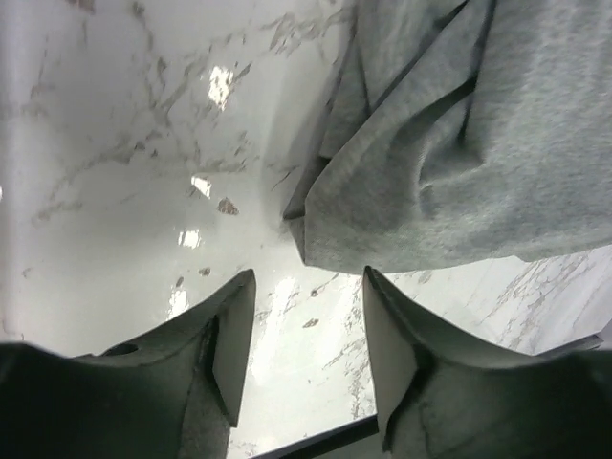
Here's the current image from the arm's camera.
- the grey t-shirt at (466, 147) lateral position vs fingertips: 61 millimeters to the right
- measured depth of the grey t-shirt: 142 millimeters
